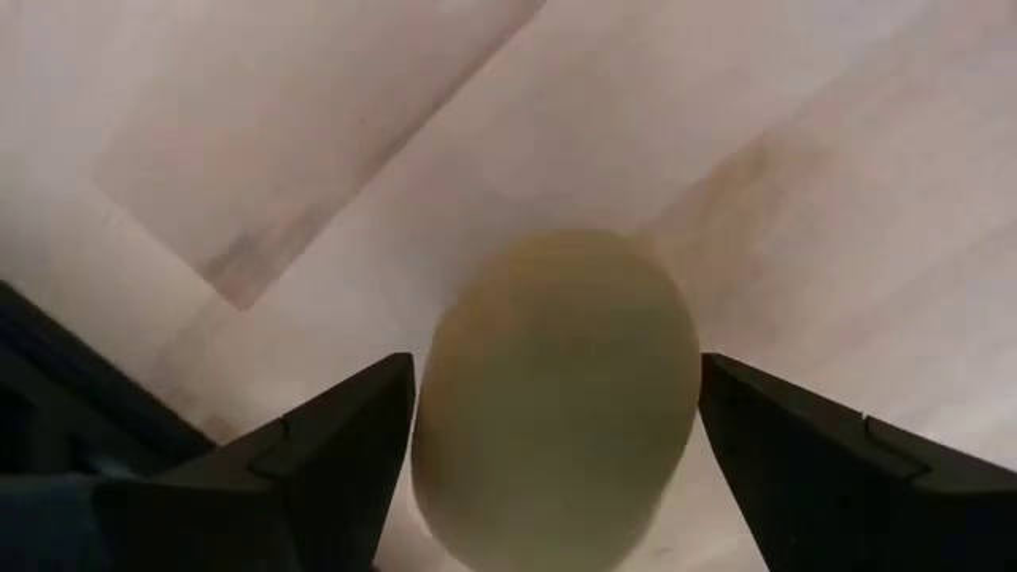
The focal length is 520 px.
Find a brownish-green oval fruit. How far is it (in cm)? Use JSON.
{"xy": [556, 390], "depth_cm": 9.0}
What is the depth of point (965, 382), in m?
0.116
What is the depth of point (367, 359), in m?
0.131
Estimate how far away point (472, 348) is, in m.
0.091
